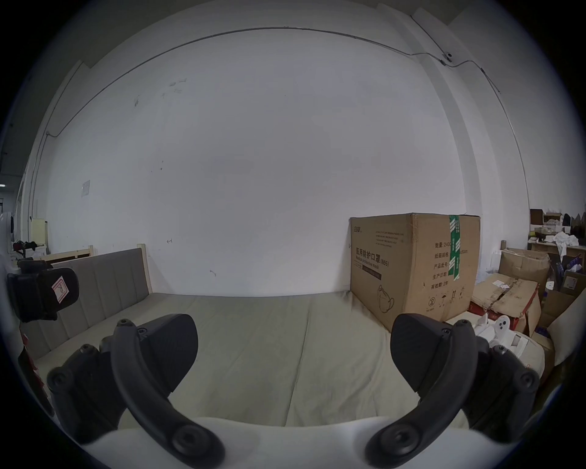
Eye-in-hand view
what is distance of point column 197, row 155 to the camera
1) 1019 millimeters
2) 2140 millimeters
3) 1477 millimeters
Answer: 1)
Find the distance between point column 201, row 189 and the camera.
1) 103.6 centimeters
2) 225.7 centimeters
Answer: 1)
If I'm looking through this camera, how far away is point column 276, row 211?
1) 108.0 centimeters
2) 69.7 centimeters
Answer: 1)
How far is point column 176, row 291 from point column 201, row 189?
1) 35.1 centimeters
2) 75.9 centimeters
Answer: 2)
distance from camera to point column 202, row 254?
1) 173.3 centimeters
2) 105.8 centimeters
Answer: 2)
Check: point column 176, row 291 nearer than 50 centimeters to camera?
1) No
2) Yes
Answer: 1)
